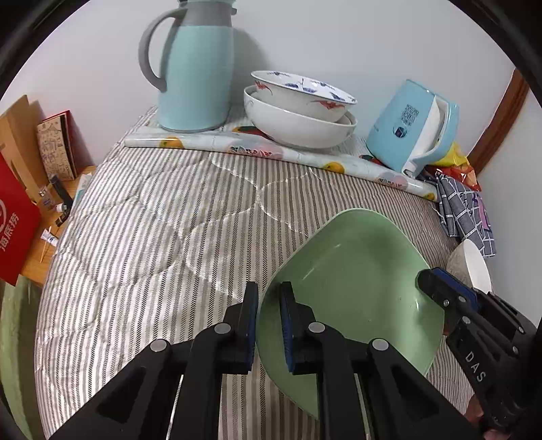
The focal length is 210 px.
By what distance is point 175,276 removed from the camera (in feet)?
0.586

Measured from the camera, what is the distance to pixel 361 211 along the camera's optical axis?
0.447 ft

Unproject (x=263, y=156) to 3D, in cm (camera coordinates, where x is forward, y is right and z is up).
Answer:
(28.7, -0.6, 11.3)

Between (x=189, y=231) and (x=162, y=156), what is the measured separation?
5.47 inches

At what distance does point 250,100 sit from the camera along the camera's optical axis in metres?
0.251

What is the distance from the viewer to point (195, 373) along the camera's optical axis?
53mm

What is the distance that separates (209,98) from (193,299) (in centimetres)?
28.4

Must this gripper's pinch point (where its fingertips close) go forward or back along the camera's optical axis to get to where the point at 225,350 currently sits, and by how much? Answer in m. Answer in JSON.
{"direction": "back", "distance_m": 0.061}

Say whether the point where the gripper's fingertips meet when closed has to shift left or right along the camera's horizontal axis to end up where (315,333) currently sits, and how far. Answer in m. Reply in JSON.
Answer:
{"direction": "right", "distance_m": 0.019}

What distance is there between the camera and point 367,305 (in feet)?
0.469

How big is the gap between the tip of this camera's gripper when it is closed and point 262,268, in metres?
0.071

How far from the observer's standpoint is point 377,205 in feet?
0.965

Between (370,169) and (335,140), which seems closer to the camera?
(335,140)

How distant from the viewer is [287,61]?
305mm

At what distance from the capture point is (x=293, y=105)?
0.244 metres

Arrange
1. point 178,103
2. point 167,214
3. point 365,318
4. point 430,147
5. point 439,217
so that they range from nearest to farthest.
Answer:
point 365,318
point 167,214
point 178,103
point 430,147
point 439,217

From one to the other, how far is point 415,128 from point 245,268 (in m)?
0.385

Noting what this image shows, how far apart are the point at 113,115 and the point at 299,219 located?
518mm

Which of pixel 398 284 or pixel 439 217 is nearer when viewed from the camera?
pixel 398 284

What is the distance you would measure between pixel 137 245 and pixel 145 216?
0.121ft

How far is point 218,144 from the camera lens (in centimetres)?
26.8

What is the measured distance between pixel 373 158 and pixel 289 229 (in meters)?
0.290

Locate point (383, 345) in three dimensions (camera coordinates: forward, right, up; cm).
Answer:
(6.5, 4.6, -4.4)

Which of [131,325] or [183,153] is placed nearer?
[131,325]

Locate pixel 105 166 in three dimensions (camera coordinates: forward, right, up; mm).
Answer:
(229, -244, 103)

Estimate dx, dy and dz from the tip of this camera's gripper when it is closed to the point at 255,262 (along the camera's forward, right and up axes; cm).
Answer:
(7.3, -1.2, 0.8)

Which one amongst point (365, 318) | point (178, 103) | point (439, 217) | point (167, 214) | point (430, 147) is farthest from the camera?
point (439, 217)
